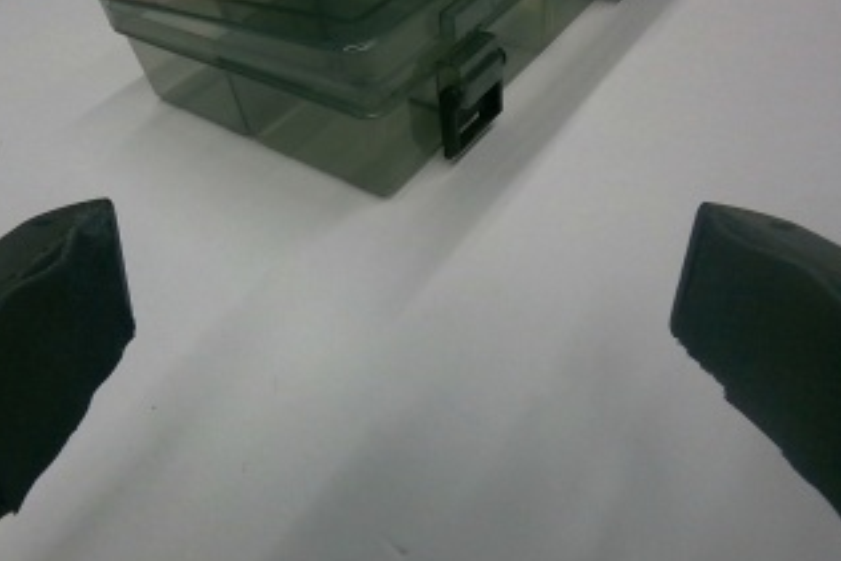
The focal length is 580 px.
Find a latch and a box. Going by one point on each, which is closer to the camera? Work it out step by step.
Latch: at (469, 70), depth ≈ 16.7 cm
Box: at (341, 41), depth ≈ 14.7 cm
Comparison: 14.7 < 16.7
Answer: box
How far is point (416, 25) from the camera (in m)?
0.151
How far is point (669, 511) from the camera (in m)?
0.108
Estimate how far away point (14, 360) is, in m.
0.067
